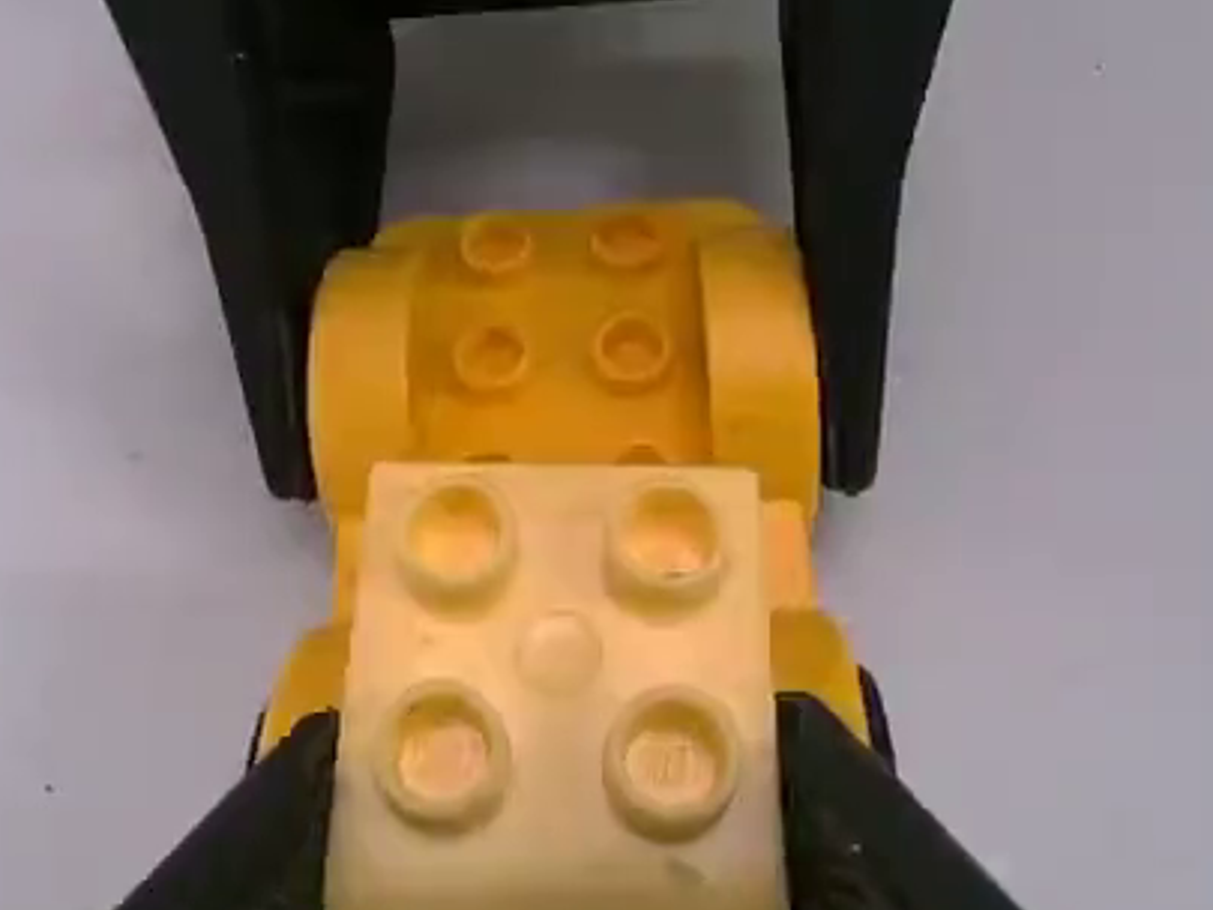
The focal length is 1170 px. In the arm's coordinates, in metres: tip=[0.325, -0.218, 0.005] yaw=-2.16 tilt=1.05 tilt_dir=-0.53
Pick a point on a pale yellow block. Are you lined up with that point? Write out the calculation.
Pale yellow block: at (552, 869)
Going straight down, the gripper lands at: (561, 764)
Offset right in the picture ≈ 0.000 m
Offset up in the picture ≈ -0.009 m
Picture right, in the arm's axes = (cos(yaw), sin(yaw)) = (cos(-2.16), sin(-2.16)) = (-0.556, -0.831)
Picture up, in the arm's axes = (-sin(yaw), cos(yaw)) = (0.831, -0.556)
Move = offset right · picture right + offset up · picture up = 0.000 · (-0.556, -0.831) + (-0.009) · (0.831, -0.556) = (-0.007, 0.005) m
Goal = tip + move = (0.325, -0.218) + (-0.007, 0.005) = (0.318, -0.213) m
Distance to move = √((-0.007)² + 0.005²) = 0.009 m
Lined up (within 0.02 m)? 0.009 < 0.02, so yes
